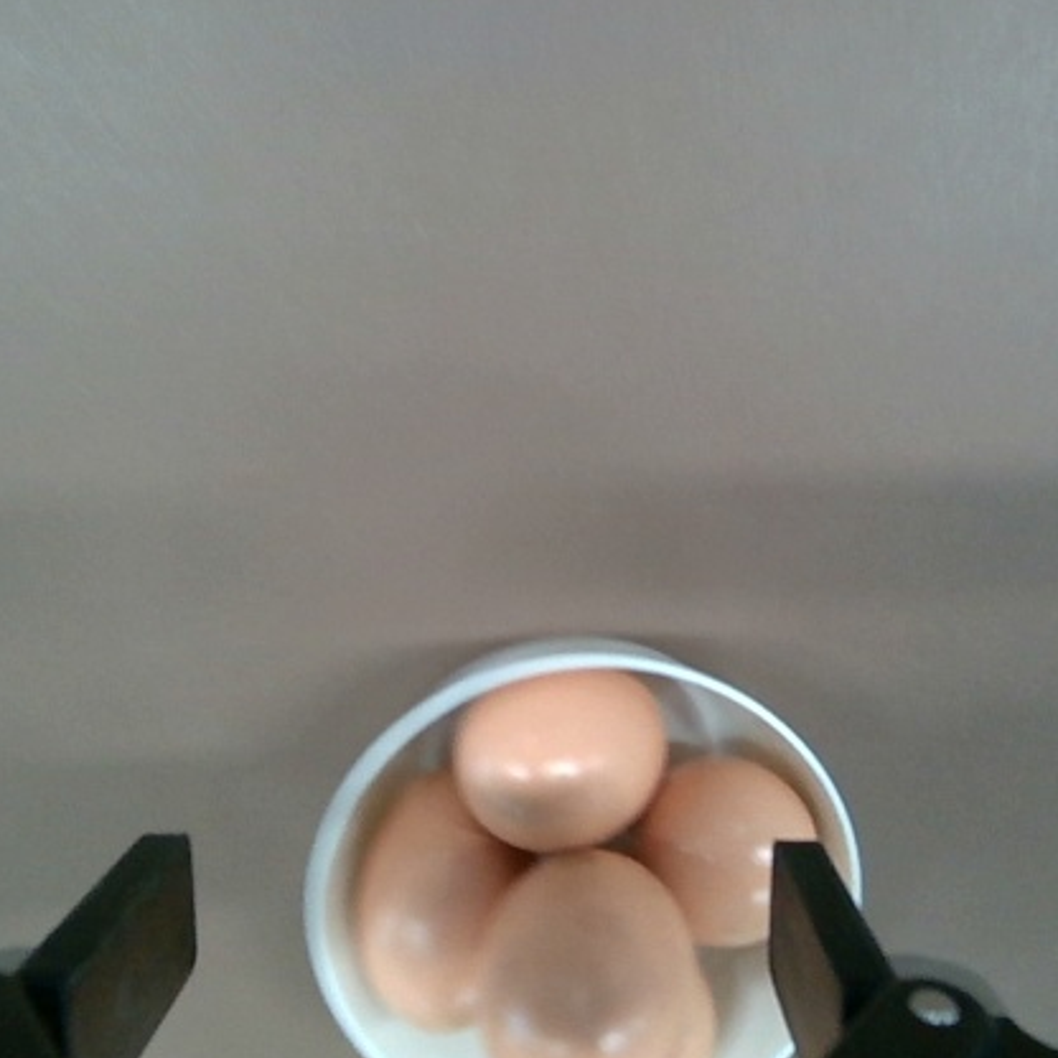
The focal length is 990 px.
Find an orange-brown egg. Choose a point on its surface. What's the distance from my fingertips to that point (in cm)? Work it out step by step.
Where the fingertips would meet: at (490, 860), depth: about 16.4 cm
Orange-brown egg: at (591, 975), depth: about 18.4 cm
Forward = object depth - fingertip depth = 18.4 - 16.4 = 2.0 cm
Right of the fingertips: about 1.8 cm
Down from the fingertips: about 2.9 cm
Distance = sqrt(forward^2 + right^2 + down^2) = sqrt(2.0^2 + 1.8^2 + 2.9^2) = 4.0 cm
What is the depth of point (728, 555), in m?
0.244
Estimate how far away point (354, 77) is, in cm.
21.8
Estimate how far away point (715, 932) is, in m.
0.215
